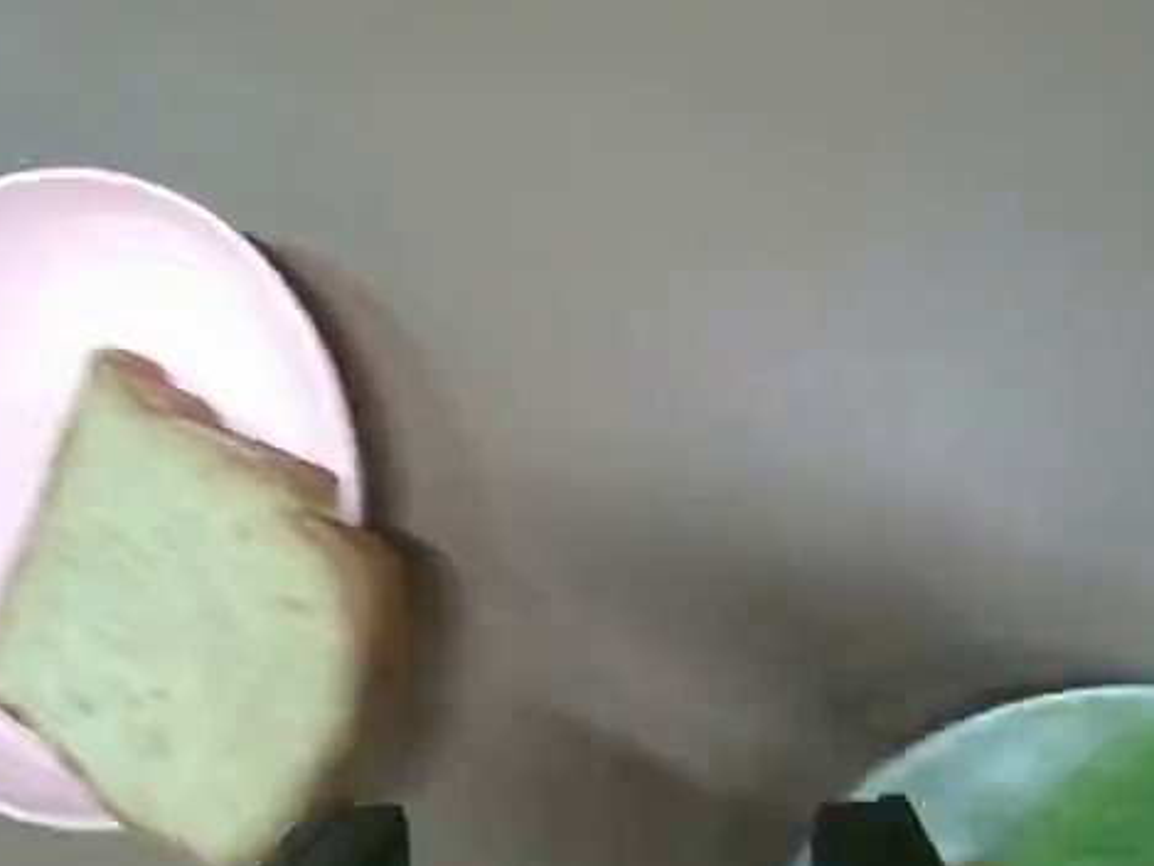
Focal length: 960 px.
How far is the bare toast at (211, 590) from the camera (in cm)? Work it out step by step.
Actual size ≈ 11.2 cm
Edges: (89, 789), (293, 458)
Apparent size = √((293 − 89)² + (789 − 458)²) = 389 px
Depth = focal length × actual size ÷ apparent size = 960 × 11.2 ÷ 389 = 27.6 cm
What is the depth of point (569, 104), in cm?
27.6
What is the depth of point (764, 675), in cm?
27.0
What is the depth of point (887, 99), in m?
0.26
